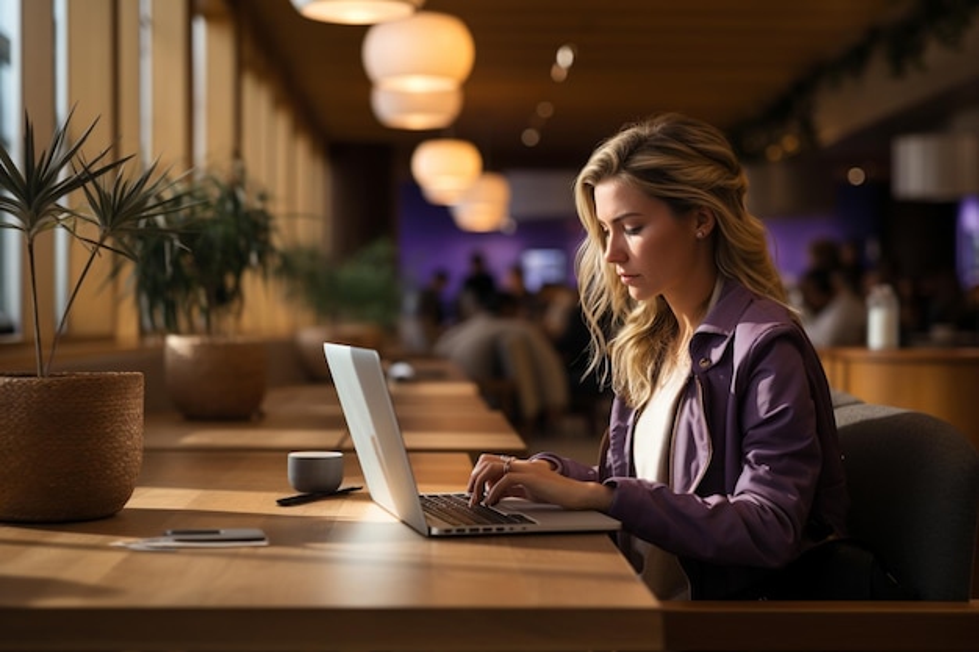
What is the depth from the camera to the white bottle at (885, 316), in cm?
671.5
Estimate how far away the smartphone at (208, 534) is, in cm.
164.5
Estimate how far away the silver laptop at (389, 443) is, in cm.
177.2
